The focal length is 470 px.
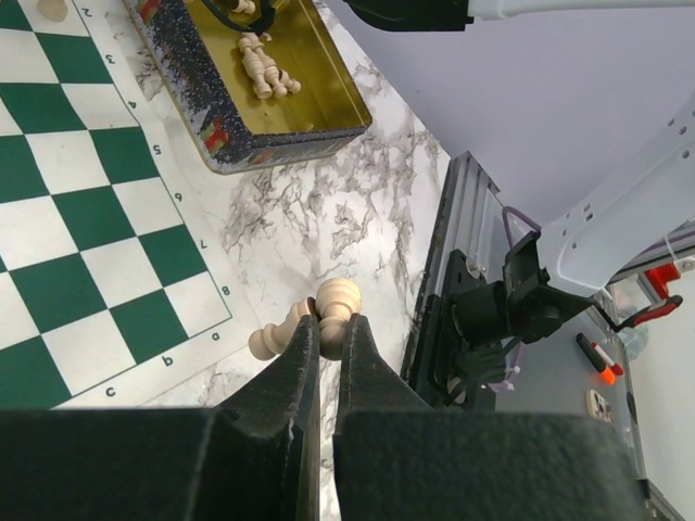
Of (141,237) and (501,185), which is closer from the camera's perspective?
(141,237)

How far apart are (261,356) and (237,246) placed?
0.21m

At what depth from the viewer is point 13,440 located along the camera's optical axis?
0.108 feet

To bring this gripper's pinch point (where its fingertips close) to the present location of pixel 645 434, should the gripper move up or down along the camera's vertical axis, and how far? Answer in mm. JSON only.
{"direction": "down", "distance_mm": 830}

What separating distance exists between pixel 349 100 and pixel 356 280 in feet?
0.60

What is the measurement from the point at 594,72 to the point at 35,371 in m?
0.68

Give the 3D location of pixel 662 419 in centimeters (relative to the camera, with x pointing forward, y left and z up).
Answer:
(221.1, -153.2, -77.2)

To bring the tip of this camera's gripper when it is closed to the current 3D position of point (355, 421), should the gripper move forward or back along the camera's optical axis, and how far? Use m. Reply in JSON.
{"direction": "back", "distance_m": 0.115}

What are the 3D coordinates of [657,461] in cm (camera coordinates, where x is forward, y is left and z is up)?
(213.2, -145.4, -94.4)

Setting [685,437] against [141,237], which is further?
[685,437]

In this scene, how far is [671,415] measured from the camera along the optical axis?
7.217 ft

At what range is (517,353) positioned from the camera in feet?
2.01

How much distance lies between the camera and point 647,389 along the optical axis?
2.33 metres

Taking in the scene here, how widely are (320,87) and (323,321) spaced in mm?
400

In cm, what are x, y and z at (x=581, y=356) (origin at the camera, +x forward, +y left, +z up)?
(77.3, -39.3, -16.1)

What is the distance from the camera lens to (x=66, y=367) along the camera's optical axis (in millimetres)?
249

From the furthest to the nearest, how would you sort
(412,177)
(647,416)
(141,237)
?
1. (647,416)
2. (412,177)
3. (141,237)

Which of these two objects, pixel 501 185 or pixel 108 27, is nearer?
pixel 108 27

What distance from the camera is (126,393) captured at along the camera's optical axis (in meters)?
0.27

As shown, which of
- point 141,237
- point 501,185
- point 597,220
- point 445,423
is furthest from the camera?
point 501,185

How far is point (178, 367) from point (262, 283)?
0.10 m

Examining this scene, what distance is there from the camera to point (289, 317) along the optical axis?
0.517ft

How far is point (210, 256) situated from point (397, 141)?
1.140 ft

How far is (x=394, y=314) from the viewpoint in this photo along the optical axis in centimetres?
46.7

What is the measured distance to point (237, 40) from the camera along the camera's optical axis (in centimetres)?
44.8

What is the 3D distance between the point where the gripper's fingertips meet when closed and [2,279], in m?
0.20

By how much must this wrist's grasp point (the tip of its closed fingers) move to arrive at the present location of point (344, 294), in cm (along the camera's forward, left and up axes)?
(0.6, -0.3, 0.9)
